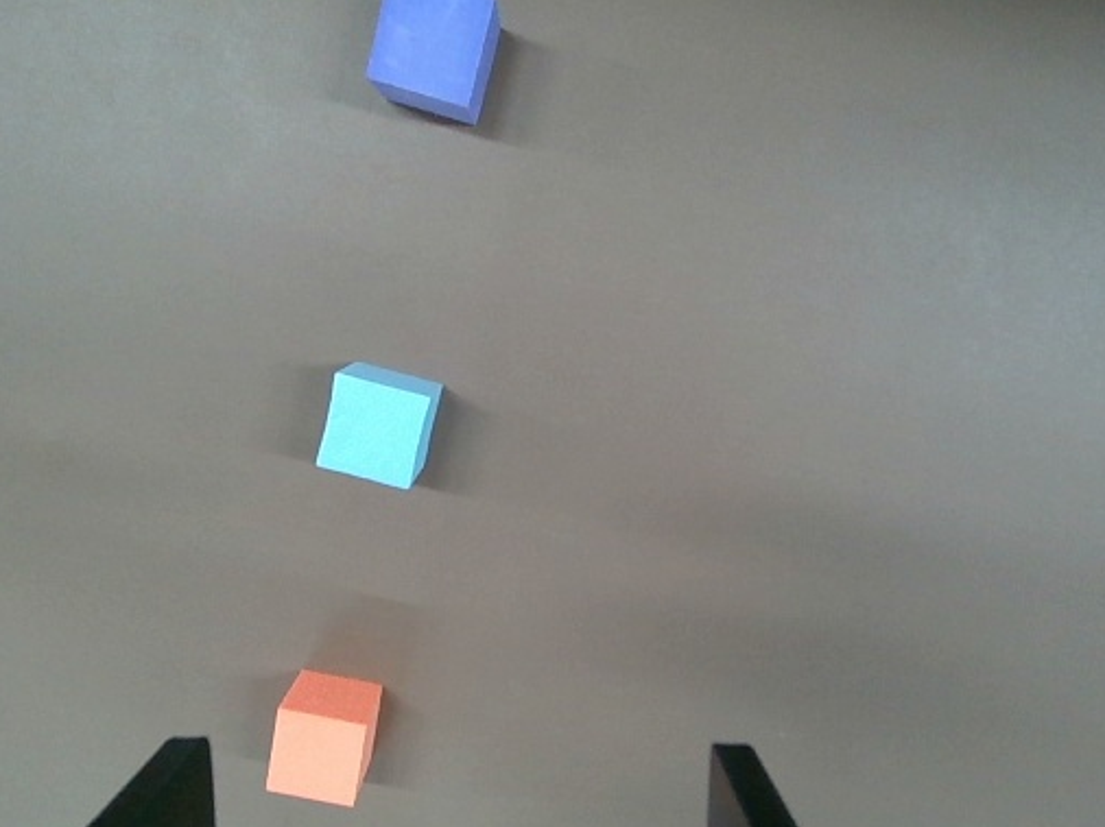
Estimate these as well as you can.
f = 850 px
Between the blue block seen at [440, 27] and the orange block seen at [328, 714], what's closest to the camera?
1) the orange block
2) the blue block
2)
To grasp the orange block seen at [328, 714], what opening width is needed?
1) 11 cm
2) 6 cm
2)
